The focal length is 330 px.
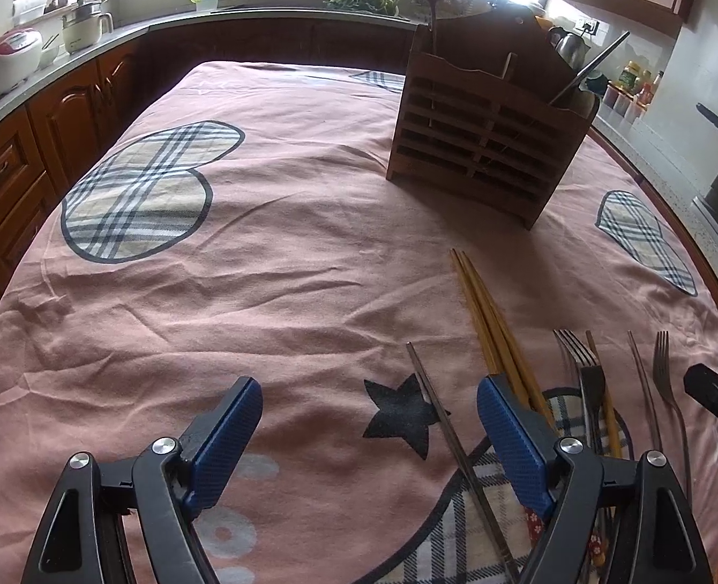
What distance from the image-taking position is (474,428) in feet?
0.499

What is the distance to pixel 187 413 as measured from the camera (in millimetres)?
133

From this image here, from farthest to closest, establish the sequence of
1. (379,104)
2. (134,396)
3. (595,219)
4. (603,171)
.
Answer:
(603,171) → (379,104) → (595,219) → (134,396)

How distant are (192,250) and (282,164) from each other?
11.6 centimetres

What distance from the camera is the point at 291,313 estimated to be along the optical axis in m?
0.176

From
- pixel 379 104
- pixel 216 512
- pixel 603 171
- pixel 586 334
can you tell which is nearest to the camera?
pixel 216 512

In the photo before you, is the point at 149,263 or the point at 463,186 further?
the point at 463,186

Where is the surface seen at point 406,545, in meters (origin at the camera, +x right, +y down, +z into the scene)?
(0.020, 0.112, 0.115)

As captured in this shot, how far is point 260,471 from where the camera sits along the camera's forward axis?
0.126 m

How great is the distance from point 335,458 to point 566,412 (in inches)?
5.43

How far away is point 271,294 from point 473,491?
5.88 inches

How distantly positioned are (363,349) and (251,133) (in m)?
0.253

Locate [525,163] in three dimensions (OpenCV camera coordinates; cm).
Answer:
(13.4, -10.3, 22.7)

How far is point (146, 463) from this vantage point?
0.205 ft

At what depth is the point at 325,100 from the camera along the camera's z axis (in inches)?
14.52

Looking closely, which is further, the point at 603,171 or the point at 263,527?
the point at 603,171

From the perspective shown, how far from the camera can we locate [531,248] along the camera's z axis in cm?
25.0

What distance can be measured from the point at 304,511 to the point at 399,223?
0.195 metres

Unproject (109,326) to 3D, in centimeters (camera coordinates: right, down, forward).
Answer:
(-14.3, 2.0, 14.9)

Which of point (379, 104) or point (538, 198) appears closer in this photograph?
point (538, 198)

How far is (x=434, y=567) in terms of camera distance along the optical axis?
10.7 centimetres

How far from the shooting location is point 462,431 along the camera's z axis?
150 millimetres

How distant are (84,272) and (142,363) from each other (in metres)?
0.091
